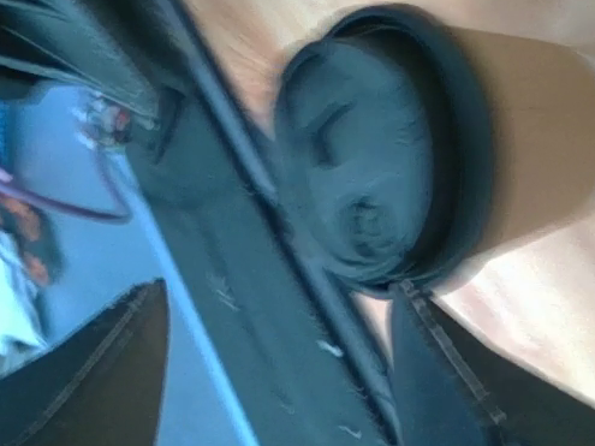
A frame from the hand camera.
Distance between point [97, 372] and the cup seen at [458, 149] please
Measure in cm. 13.3 cm
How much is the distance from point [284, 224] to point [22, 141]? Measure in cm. 49.6 cm
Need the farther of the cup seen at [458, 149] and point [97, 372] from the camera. the cup seen at [458, 149]
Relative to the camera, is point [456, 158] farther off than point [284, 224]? no
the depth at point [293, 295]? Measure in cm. 44.7 cm
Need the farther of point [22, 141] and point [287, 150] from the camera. point [22, 141]
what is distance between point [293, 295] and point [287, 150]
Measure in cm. 20.9 cm
